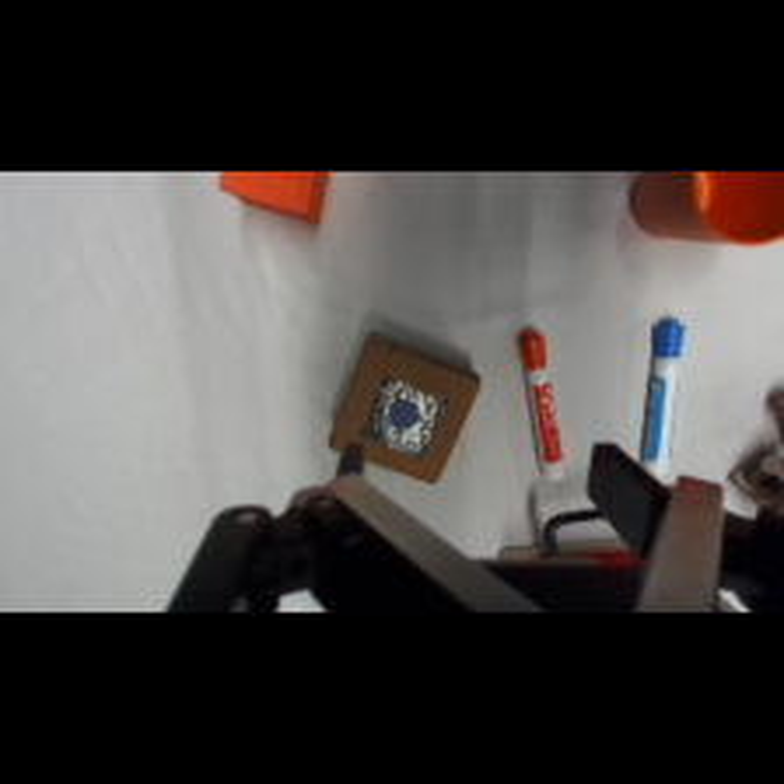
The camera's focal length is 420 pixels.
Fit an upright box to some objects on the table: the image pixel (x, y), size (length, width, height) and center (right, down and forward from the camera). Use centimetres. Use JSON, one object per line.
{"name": "blue marker", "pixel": [659, 425], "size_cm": [12.0, 2.1, 1.8], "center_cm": [21.2, 0.4, 33.5]}

